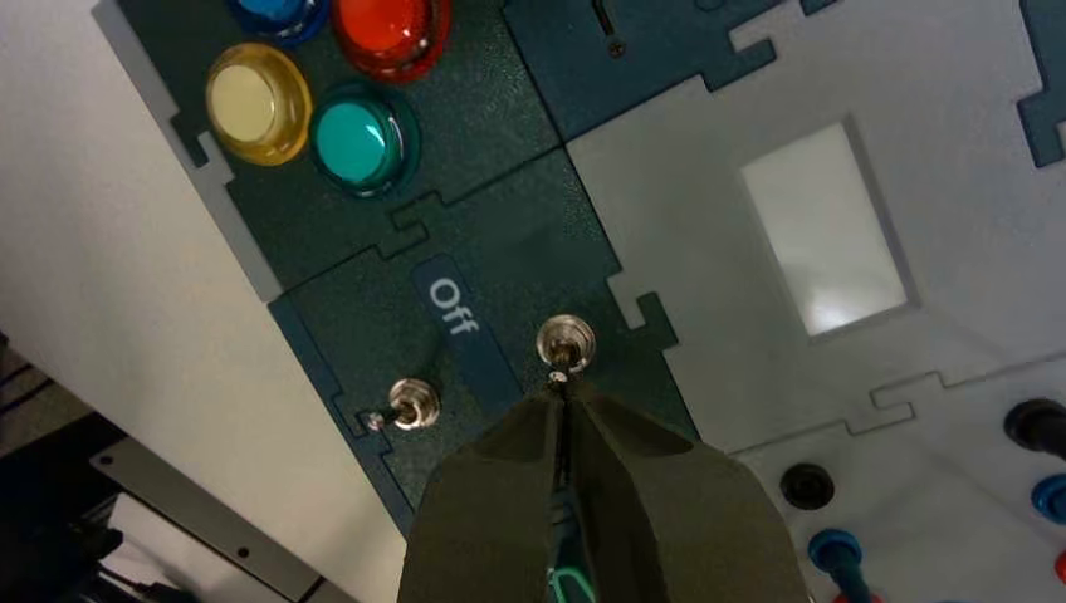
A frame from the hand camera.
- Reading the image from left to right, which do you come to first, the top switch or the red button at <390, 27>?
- the red button
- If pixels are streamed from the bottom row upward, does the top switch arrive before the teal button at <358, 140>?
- yes
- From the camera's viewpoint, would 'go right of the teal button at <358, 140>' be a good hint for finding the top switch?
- yes
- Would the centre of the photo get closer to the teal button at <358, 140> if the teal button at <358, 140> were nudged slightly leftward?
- no
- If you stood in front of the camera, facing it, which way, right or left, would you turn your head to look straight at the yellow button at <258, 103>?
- right
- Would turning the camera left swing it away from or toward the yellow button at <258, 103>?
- toward
